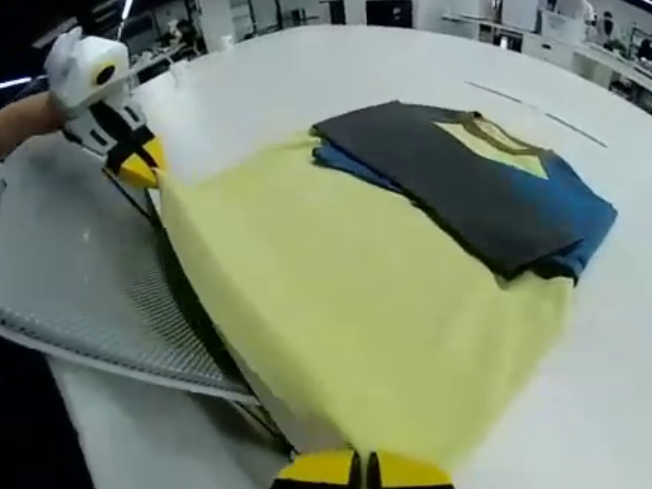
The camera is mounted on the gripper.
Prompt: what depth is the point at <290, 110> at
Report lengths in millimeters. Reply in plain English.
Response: The range from the camera to the point at <290, 110> is 469 millimeters.

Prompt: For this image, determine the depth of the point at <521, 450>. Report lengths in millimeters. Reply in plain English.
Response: The point at <521, 450> is at a depth of 120 millimeters.

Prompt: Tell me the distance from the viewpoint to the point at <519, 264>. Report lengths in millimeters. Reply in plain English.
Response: The camera sees the point at <519, 264> at a depth of 201 millimeters.

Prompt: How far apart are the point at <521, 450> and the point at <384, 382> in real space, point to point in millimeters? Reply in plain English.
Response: From the point at <521, 450> to the point at <384, 382> it is 89 millimeters.

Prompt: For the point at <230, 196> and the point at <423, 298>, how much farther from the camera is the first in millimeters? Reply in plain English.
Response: The distance from the camera to the point at <230, 196> exceeds that to the point at <423, 298> by 118 millimeters.

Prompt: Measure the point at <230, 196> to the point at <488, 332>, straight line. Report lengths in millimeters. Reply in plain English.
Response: The point at <488, 332> lies at a distance from the point at <230, 196> of about 265 millimeters.

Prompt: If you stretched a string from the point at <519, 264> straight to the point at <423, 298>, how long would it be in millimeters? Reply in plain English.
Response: The estimated distance from the point at <423, 298> to the point at <519, 264> is 80 millimeters.

